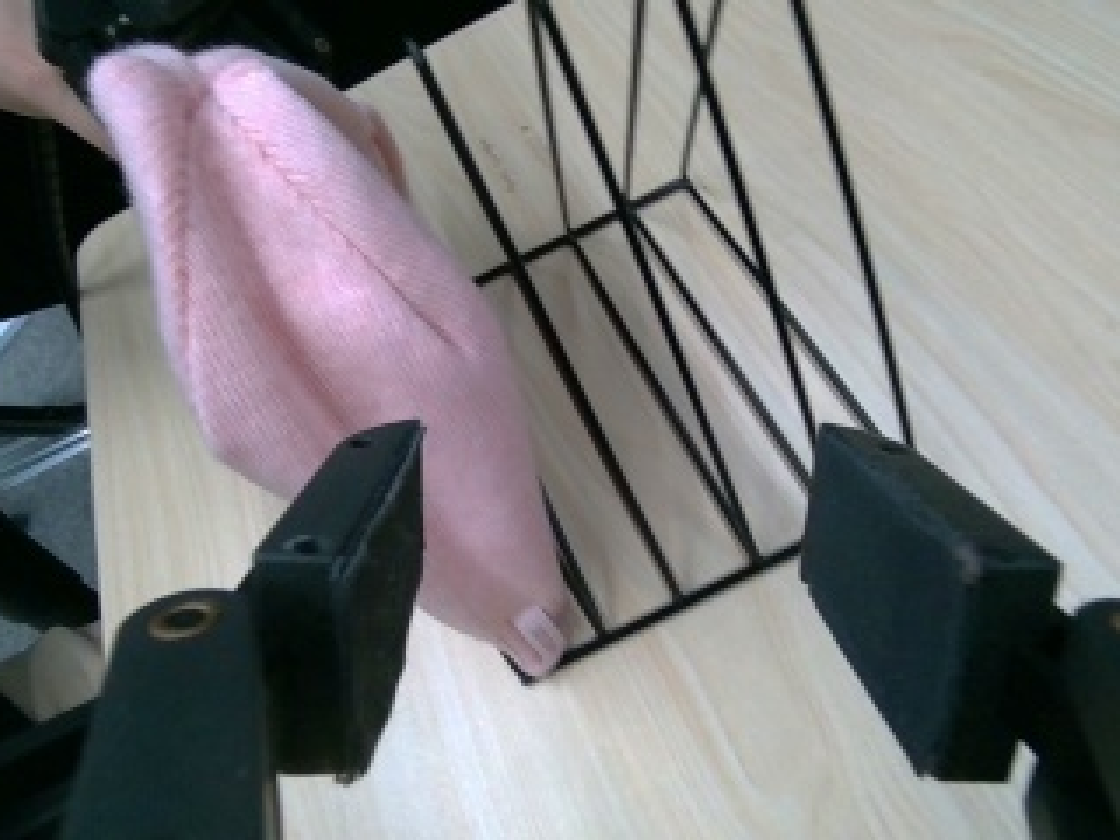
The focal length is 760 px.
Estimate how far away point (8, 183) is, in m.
1.02
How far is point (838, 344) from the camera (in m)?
0.31
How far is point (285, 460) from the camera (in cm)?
17.8
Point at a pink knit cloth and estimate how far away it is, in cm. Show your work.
Pixel: (334, 337)
Opposite edges: (197, 416), (483, 301)
Span in the image = √((483 - 197)² + (416 - 301)²) = 308 px
Real span ≈ 7.1 cm
Distance = focal length · real span / span in the image = 760 · 7.1 / 308 = 17.5 cm
